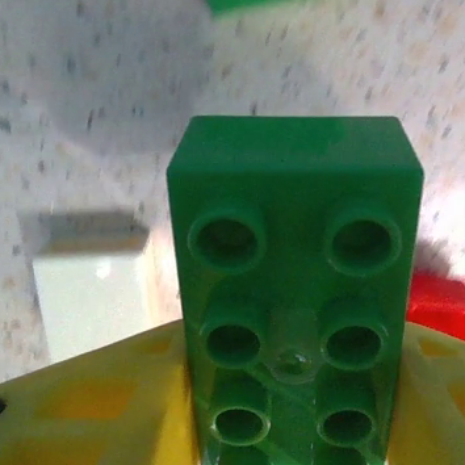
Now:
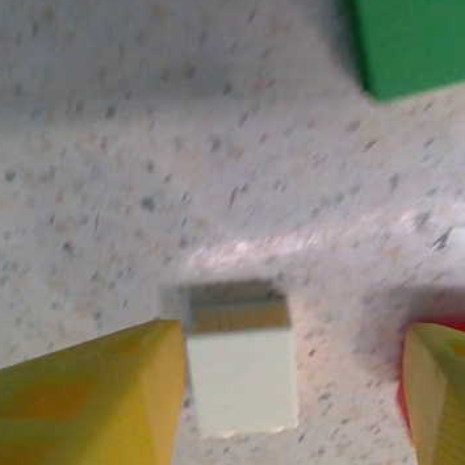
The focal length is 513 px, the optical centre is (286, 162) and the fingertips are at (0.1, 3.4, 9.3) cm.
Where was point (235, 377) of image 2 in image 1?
[86, 304]
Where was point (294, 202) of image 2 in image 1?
[153, 129]
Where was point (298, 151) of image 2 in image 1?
[154, 76]
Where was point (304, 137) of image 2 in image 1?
[159, 61]
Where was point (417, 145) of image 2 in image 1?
[274, 73]
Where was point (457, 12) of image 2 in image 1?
out of view
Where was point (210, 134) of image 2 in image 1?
[65, 54]
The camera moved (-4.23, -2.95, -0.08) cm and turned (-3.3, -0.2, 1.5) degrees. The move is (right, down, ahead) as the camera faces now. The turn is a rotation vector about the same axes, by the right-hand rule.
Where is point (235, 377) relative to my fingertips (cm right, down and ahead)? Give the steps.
Match in image 1: (86, 304)
Lens distortion: small
Corrected for the turn = (86, 304) rotated by (3.3, 0.2, -1.5) degrees = (94, 278)
Parallax in x = 94 - 235 = -141 px
Pixels from centre = 94 - 286 = -192 px
Depth = (focal length × move right - pixels from centre × move ahead) / parallax = (513 × (-4.23) - (-192) × (-0.08)) / (-141) = (-2169.99 - 15.36) / (-141) = -2185.35 / (-141) = 15.5 cm
Right of the camera = (x - centre x) × depth / focal length = (235 - 286) × 15.5 / 513 = -1.5 cm
Down from the camera = (y - centre y) × depth / focal length = (377 - 162) × 15.5 / 513 = 6.5 cm
From the fingertips = (right, down, depth) - fingertips = (-1.5, 6.5, 15.5) - (0.1, 3.4, 9.3) = (-1.6, 3.1, 6.2) cm
Between the fingers? no
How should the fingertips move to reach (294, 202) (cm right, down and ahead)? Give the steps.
Match in image 1: (153, 129)
Lens distortion: small
Corrected for the turn = (153, 129) rotated by (3.3, 0.2, -1.5) degrees = (153, 103)
Parallax in x = 153 - 294 = -141 px
Pixels from centre = 153 - 286 = -133 px
Depth = (focal length × move right - pixels from centre × move ahead) / parallax = (513 × (-4.23) - (-133) × (-0.08)) / (-141) = (-2169.99 - 10.64) / (-141) = -2180.63 / (-141) = 15.5 cm
Right of the camera = (x - centre x) × depth / focal length = (294 - 286) × 15.5 / 513 = 0.2 cm
Down from the camera = (y - centre y) × depth / focal length = (202 - 162) × 15.5 / 513 = 1.2 cm
From the fingertips = (right, down, depth) - fingertips = (0.2, 1.2, 15.5) - (0.1, 3.4, 9.3) = (0.1, -2.2, 6.2) cm
Between the fingers? no
